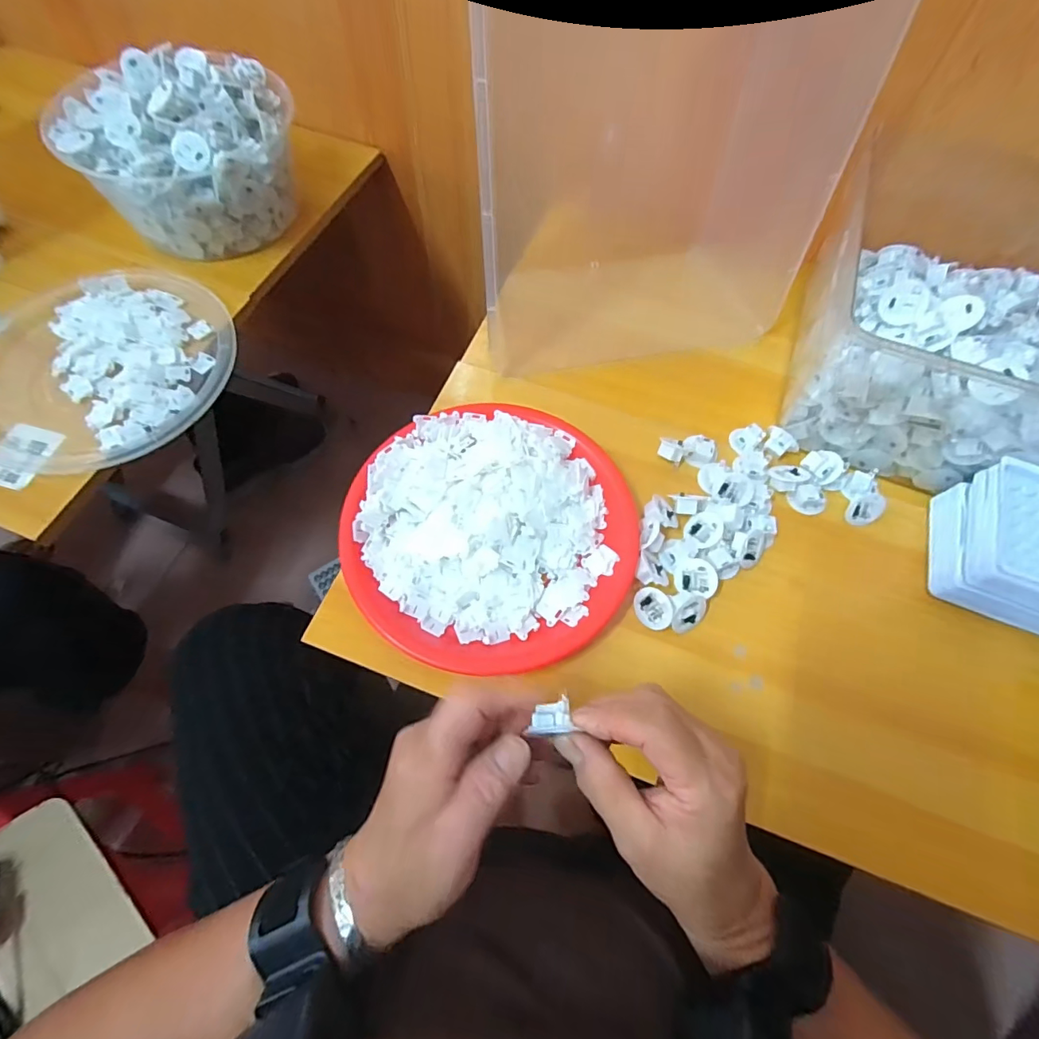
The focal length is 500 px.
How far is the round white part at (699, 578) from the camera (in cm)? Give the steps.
Edges: (674, 578), (718, 578)
True size ≈ 3.5 cm
Size in pixels = 718 - 674 = 44 px
Depth = focal length · true size / size in pixels = 500 · 3.5 / 44 = 39.8 cm
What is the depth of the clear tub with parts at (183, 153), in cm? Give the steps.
Edges: (40, 135), (291, 135)
True size ≈ 26.4 cm
Size in pixels = 291 - 40 = 251 px
Depth = focal length · true size / size in pixels = 500 · 26.4 / 251 = 52.6 cm
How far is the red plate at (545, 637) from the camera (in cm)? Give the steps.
Edges: (337, 540), (640, 540)
True size ≈ 24.3 cm
Size in pixels = 640 - 337 = 303 px
Depth = focal length · true size / size in pixels = 500 · 24.3 / 303 = 40.1 cm
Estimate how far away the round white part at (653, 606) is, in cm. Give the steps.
Edges: (653, 587), (653, 631)
True size ≈ 3.4 cm
Size in pixels = 631 - 587 = 44 px
Depth = focal length · true size / size in pixels = 500 · 3.4 / 44 = 38.6 cm
